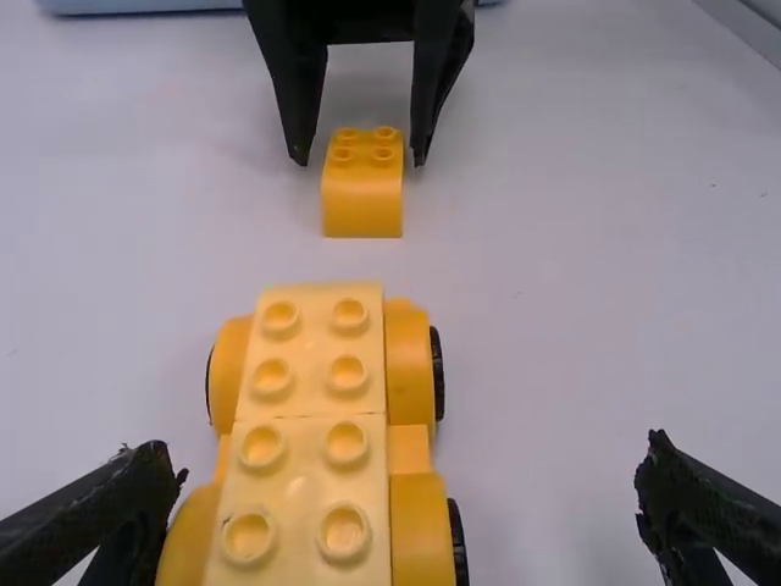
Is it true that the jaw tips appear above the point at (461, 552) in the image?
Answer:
Yes.
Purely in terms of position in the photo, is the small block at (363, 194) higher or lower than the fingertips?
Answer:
Higher.
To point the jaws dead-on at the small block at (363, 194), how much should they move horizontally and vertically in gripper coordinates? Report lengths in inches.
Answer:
0.6 inches left; 1.1 inches up.
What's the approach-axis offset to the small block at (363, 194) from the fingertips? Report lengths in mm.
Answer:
113 millimetres.
